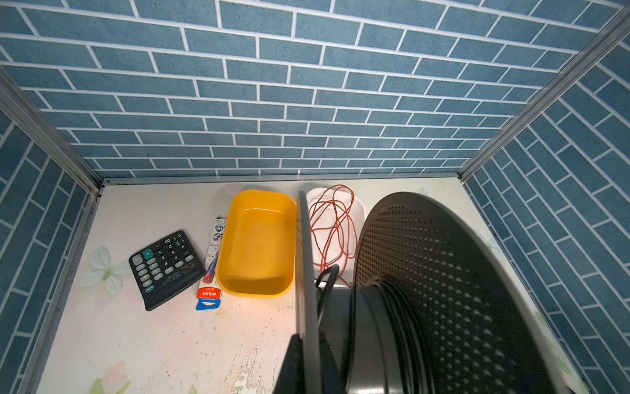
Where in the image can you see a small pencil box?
(211,269)

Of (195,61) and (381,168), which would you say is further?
(381,168)

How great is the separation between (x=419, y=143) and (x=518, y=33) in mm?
286

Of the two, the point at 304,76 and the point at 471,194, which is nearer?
the point at 304,76

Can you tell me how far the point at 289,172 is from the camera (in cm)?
71.4

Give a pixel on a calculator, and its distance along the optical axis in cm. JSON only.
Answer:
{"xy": [163, 269], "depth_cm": 47.3}

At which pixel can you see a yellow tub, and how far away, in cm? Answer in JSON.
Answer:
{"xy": [255, 242], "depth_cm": 55.5}

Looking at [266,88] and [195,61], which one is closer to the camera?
[195,61]

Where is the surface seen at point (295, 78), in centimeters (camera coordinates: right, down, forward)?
(-2.4, -27.0, 46.7)

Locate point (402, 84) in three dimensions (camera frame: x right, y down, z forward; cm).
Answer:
(22.5, -28.6, 51.9)

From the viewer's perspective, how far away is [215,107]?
1.613 feet

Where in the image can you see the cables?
(405, 324)

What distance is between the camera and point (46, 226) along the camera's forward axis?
0.466m

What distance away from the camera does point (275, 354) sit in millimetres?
449

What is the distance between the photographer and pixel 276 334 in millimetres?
467

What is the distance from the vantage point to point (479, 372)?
0.077 m

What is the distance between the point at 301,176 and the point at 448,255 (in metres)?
0.643

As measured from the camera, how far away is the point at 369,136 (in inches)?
25.07

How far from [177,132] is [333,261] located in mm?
483

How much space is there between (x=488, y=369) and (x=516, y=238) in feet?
2.864

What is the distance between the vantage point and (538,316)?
24.74 inches
